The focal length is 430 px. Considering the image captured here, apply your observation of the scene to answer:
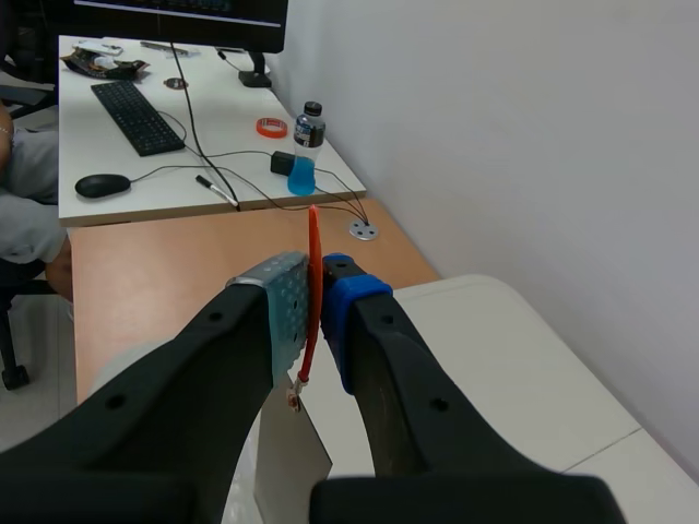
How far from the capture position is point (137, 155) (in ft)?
3.40

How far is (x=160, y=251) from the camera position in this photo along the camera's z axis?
2.742 ft

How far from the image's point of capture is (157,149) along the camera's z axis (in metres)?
1.06

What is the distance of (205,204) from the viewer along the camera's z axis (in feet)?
3.12

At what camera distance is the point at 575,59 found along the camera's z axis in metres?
0.60

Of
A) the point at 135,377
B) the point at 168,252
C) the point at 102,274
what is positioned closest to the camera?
the point at 135,377

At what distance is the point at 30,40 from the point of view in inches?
74.08

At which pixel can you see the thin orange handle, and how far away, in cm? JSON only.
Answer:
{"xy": [312, 295], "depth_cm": 12.3}

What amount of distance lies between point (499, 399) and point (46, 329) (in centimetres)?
159.0

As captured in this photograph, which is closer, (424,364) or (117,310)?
(424,364)

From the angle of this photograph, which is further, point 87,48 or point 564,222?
point 87,48

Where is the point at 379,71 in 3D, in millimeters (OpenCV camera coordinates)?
(57, -452, 1024)

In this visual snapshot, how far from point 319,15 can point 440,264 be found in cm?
83.2

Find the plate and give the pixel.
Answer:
[291,454]

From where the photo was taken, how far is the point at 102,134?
3.513ft

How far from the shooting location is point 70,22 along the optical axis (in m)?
1.06

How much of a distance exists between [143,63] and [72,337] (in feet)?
3.16

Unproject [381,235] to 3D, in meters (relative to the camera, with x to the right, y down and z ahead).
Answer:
(0.062, -0.057, 1.020)

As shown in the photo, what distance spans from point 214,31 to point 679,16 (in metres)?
1.11
